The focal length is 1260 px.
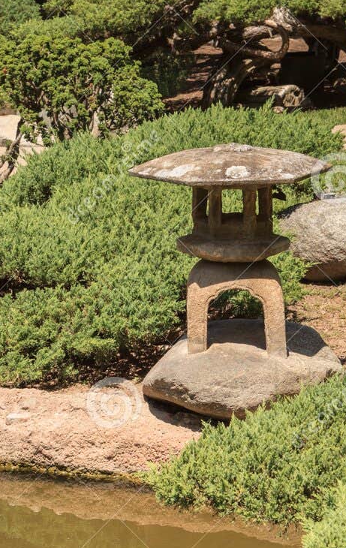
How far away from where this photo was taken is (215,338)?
414 inches

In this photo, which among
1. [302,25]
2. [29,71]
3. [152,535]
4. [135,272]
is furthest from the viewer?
[302,25]

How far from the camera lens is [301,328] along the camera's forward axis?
11047 mm

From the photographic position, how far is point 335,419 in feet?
21.9

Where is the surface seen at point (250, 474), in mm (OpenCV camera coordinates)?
(391, 1015, 6354)

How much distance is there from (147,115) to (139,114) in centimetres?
17

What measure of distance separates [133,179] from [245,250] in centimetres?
303

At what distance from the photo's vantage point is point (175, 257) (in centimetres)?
1155

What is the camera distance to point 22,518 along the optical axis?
9.78 meters

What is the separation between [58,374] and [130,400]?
0.89 metres

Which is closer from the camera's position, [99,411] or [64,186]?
[99,411]

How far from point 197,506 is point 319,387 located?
3.37 ft

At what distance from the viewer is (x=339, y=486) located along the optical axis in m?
5.87

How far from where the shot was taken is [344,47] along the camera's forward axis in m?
21.2

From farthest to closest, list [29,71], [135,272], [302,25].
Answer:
[302,25]
[29,71]
[135,272]

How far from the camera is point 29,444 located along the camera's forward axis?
10180 millimetres

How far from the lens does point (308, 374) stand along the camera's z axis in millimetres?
10117

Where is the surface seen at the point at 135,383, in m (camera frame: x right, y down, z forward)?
(-0.33, 0.96, 11.10)

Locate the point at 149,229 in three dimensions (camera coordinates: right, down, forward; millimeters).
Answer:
(-215, -415, 11809)

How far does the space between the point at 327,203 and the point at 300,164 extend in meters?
3.63

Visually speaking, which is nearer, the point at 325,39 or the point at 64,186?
the point at 64,186

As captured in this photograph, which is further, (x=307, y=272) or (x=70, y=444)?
(x=307, y=272)

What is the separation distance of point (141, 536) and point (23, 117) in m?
6.47
